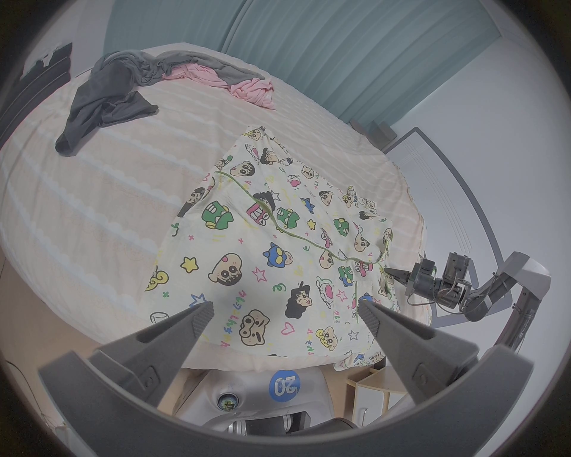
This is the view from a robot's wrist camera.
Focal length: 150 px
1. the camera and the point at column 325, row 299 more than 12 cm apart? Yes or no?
yes
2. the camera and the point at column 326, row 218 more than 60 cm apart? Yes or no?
no
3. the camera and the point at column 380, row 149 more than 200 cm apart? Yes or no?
no
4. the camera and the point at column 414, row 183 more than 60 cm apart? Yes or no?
yes
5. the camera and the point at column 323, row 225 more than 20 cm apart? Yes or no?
yes
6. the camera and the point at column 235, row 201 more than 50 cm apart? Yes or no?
no
